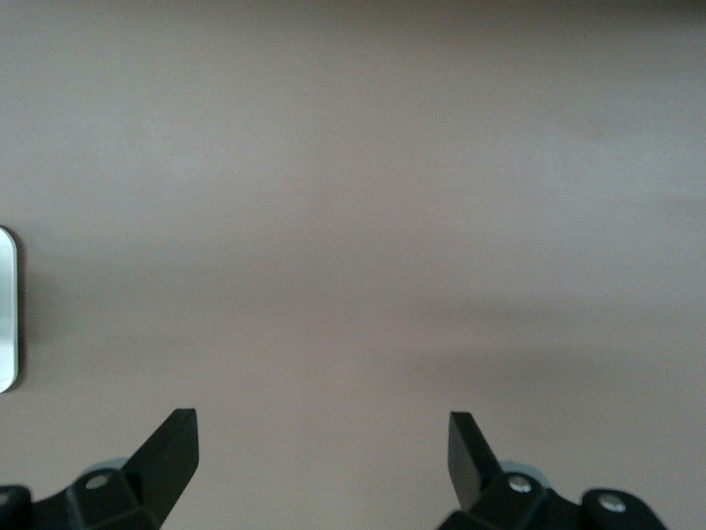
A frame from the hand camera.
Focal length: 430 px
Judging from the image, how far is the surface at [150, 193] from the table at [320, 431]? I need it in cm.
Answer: 37.6 centimeters
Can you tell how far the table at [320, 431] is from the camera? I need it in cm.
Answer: 57.0 centimeters
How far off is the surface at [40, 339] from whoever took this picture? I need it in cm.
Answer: 54.6 centimeters
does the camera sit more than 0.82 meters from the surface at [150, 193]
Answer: no
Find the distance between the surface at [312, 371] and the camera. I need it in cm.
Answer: 56.0 centimeters
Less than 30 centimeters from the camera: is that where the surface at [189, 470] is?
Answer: yes
